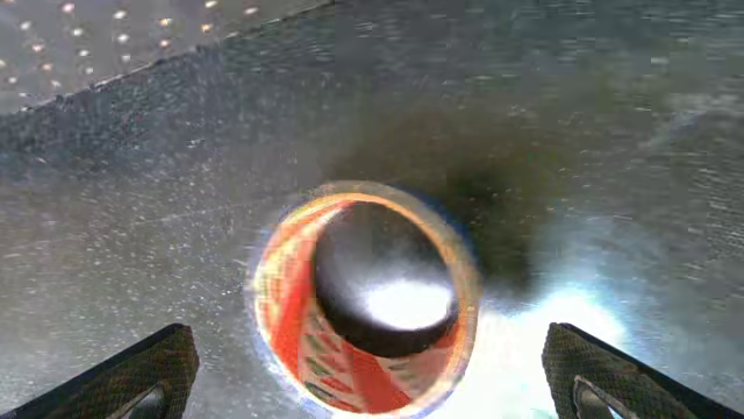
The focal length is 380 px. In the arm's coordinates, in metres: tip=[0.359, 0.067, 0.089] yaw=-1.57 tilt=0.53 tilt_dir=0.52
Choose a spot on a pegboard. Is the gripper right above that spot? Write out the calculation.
Pegboard: at (70, 36)
Going straight down, the gripper lands at: (421, 272)
Gap right in the picture: about -0.172 m
Gap up in the picture: about 0.110 m
Picture right, in the arm's axes = (cos(yaw), sin(yaw)) = (cos(-1.57), sin(-1.57)) = (0.001, -1.000)
Picture up, in the arm's axes = (-sin(yaw), cos(yaw)) = (1.000, 0.001)
Move = gap right * picture right + gap up * picture up = -0.172 * (0.001, -1.000) + 0.110 * (1.000, 0.001) = (0.110, 0.172) m
New position = tip + move = (0.359, 0.067) + (0.110, 0.172) = (0.469, 0.239) m
Distance to move = sqrt(0.110^2 + 0.172^2) = 0.204 m
Lined up (within 0.02 m)? 0.204 >= 0.02, so no
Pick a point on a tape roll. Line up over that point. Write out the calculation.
Tape roll: at (366, 296)
Going straight down, the gripper lands at: (421, 272)
Gap right in the picture: about -0.027 m
Gap up in the picture: about -0.014 m
Picture right, in the arm's axes = (cos(yaw), sin(yaw)) = (cos(-1.57), sin(-1.57)) = (0.001, -1.000)
Picture up, in the arm's axes = (-sin(yaw), cos(yaw)) = (1.000, 0.001)
Move = gap right * picture right + gap up * picture up = -0.027 * (0.001, -1.000) + (-0.014) * (1.000, 0.001) = (-0.014, 0.027) m
New position = tip + move = (0.359, 0.067) + (-0.014, 0.027) = (0.345, 0.094) m
Distance to move = sqrt((-0.014)^2 + 0.027^2) = 0.030 m
Lined up already (within 0.02 m)? 0.030 >= 0.02, so no
